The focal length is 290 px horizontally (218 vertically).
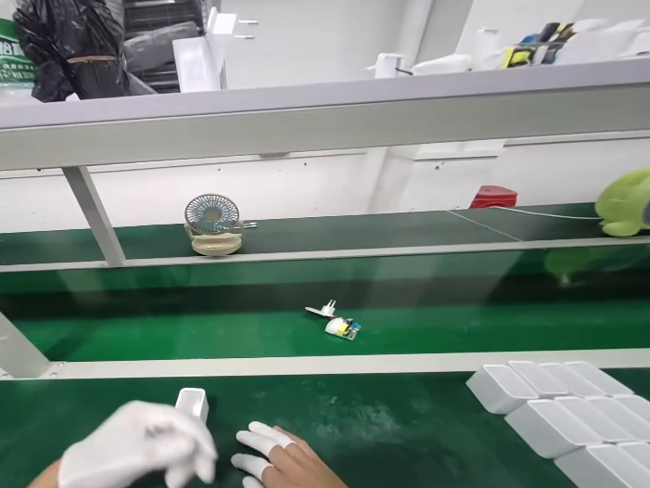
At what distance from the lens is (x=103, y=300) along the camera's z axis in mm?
527

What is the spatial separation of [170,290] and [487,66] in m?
0.65

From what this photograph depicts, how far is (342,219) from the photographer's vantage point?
1.24 m

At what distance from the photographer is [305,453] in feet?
0.95

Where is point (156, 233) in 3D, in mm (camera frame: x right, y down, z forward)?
(-513, -54, 817)

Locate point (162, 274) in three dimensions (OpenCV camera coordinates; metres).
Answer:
(-0.425, 0.099, 0.692)

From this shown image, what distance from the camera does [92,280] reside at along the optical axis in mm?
603

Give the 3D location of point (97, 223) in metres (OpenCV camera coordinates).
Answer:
(-0.552, -0.082, 0.608)

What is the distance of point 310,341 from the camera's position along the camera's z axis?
516mm

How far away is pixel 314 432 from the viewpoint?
0.34m

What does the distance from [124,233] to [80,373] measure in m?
0.63

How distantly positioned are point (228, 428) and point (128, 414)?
176 millimetres

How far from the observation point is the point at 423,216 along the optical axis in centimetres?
138.9

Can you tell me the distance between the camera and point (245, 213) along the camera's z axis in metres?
2.73

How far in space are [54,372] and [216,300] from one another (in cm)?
34.9

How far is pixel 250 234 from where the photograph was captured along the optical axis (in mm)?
1071
